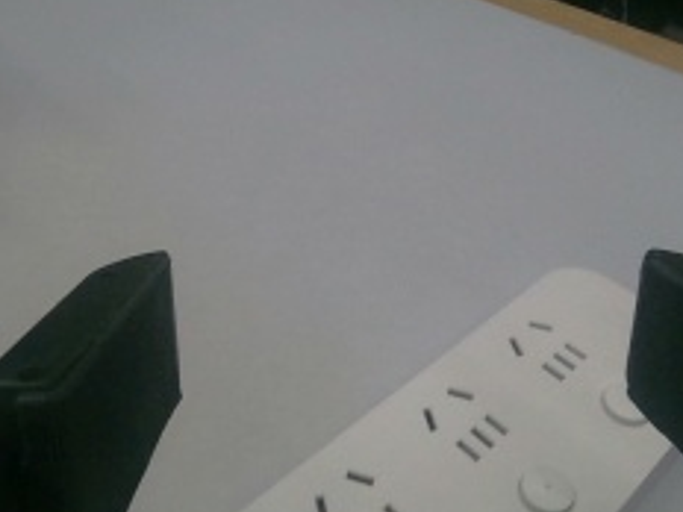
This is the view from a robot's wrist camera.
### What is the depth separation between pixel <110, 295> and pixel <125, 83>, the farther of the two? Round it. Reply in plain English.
The offset in depth of pixel <125, 83> relative to pixel <110, 295> is 32 centimeters.

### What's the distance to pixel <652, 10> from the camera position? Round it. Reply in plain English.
The camera sees pixel <652, 10> at a depth of 171 centimeters.

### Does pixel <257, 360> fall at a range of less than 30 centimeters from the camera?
Yes.

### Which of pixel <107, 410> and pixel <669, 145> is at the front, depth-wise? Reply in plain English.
Out of pixel <107, 410> and pixel <669, 145>, closest to the camera is pixel <107, 410>.

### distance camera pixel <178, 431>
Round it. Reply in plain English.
Relative to the camera, pixel <178, 431> sits at a depth of 22 centimeters.

